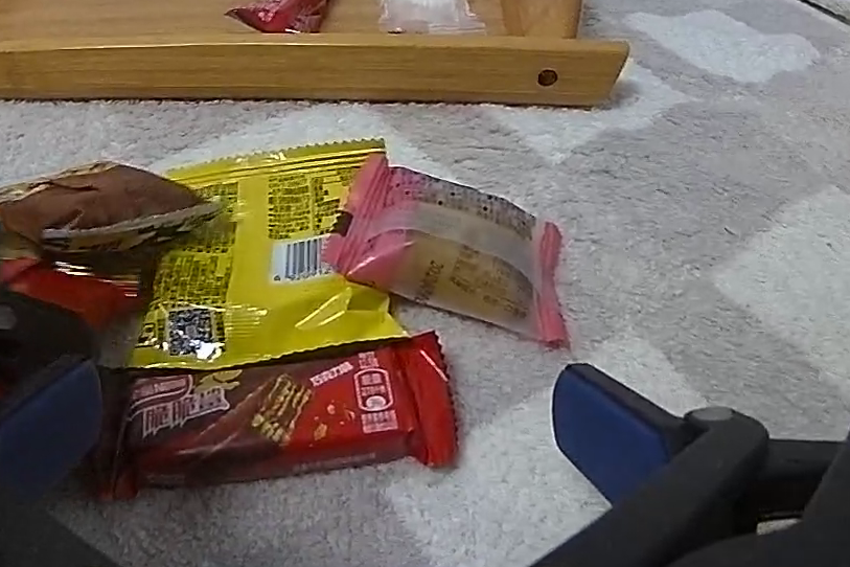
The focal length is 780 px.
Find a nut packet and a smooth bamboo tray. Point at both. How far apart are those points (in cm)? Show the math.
Nut packet: pixel (416, 235), depth ≈ 20.4 cm
Smooth bamboo tray: pixel (114, 4), depth ≈ 40.2 cm
Gap across the image ≈ 17.6 cm
Depth gap = 40.2 - 20.4 = 19.8 cm
Total distance = √(gap across the image² + depth gap²) = √(17.6² + 19.8²) = 26.5 cm
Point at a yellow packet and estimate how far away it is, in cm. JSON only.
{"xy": [242, 293], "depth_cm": 20.6}
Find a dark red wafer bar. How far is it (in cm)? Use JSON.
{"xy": [364, 406], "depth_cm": 17.7}
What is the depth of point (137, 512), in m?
0.173
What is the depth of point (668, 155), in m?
0.268
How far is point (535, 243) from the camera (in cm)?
21.7
